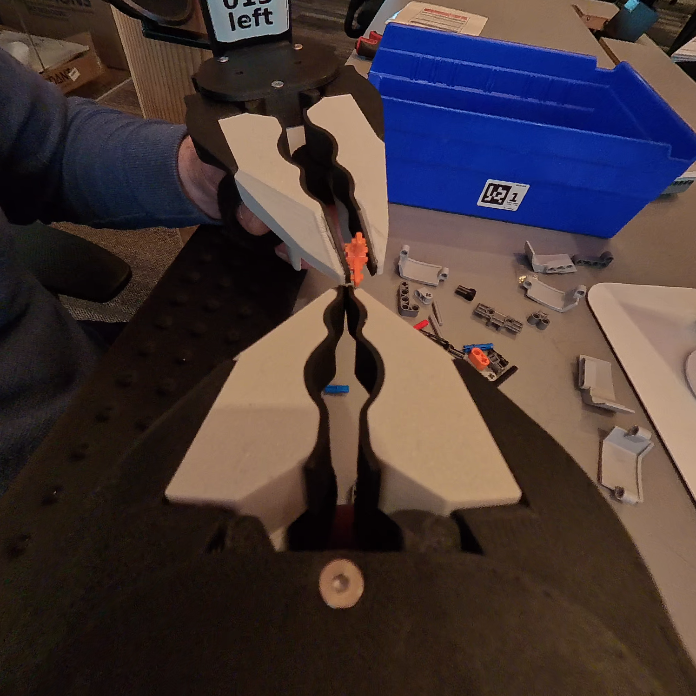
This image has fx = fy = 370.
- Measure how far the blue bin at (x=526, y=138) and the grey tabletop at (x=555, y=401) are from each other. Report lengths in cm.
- 21.6 centimetres
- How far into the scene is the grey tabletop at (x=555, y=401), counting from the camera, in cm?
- 26.8 centimetres
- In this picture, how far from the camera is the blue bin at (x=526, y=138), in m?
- 0.303 metres
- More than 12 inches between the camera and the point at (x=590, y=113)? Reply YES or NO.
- YES
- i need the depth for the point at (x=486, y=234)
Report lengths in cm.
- 36.8 centimetres
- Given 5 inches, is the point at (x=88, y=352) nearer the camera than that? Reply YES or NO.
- NO
